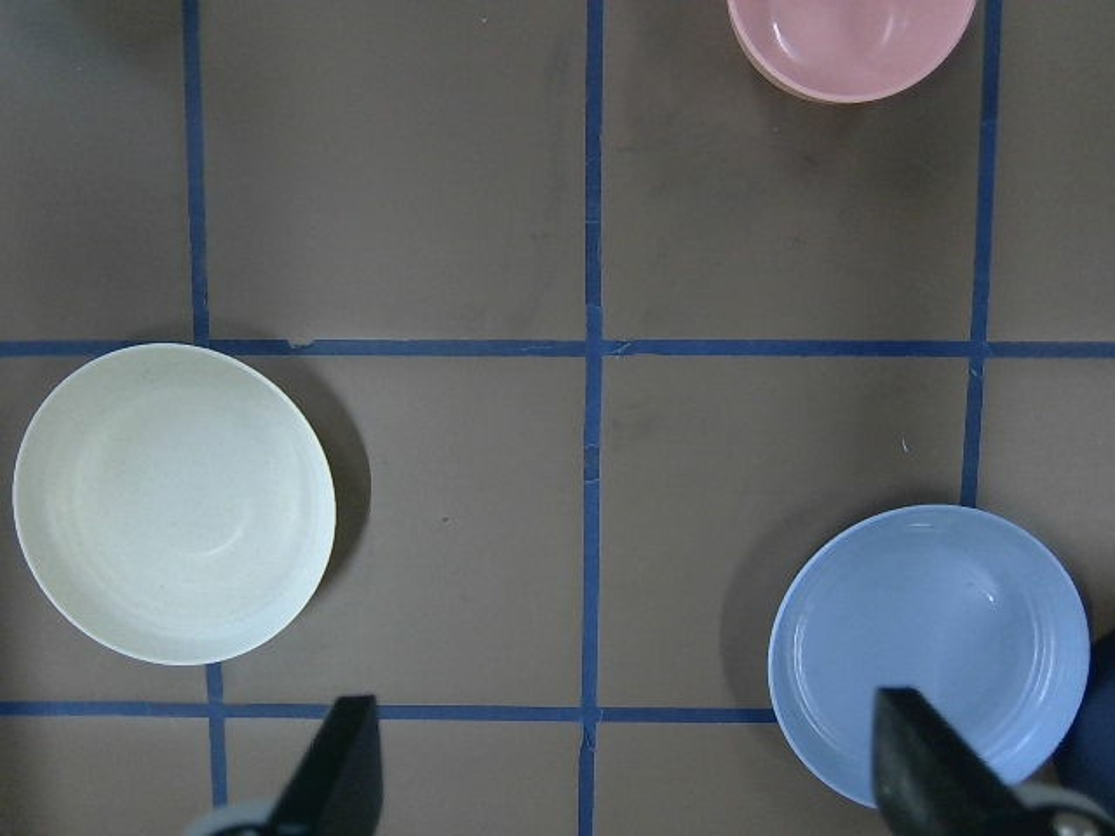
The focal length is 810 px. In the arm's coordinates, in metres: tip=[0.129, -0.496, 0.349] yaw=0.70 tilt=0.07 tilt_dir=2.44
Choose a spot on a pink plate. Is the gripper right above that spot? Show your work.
Pink plate: at (826, 51)
Where the gripper would land: (589, 483)
Offset right in the image ≈ 0.147 m
Offset up in the image ≈ 0.257 m
Image right, in the arm's axes = (cos(yaw), sin(yaw)) = (cos(0.70), sin(0.70)) = (0.765, 0.644)
Image up, in the arm's axes = (-sin(yaw), cos(yaw)) = (-0.644, 0.765)
Move = offset right * image right + offset up * image up = 0.147 * (0.765, 0.644) + 0.257 * (-0.644, 0.765) = (-0.053, 0.291) m
Goal = tip + move = (0.129, -0.496) + (-0.053, 0.291) = (0.076, -0.205) m
Length of the move = sqrt((-0.053)^2 + 0.291^2) = 0.296 m
Lined up (within 0.02 m)? 0.296 >= 0.02, so no
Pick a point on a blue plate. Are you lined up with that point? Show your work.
Blue plate: at (938, 600)
Where the gripper would land: (589, 483)
Offset right in the image ≈ 0.220 m
Offset up in the image ≈ -0.080 m
Image right, in the arm's axes = (cos(yaw), sin(yaw)) = (cos(0.70), sin(0.70)) = (0.765, 0.644)
Image up, in the arm's axes = (-sin(yaw), cos(yaw)) = (-0.644, 0.765)
Move = offset right * image right + offset up * image up = 0.220 * (0.765, 0.644) + (-0.080) * (-0.644, 0.765) = (0.220, 0.080) m
Goal = tip + move = (0.129, -0.496) + (0.220, 0.080) = (0.349, -0.416) m
Length of the move = sqrt(0.220^2 + 0.080^2) = 0.234 m
Lined up (within 0.02 m)? 0.234 >= 0.02, so no
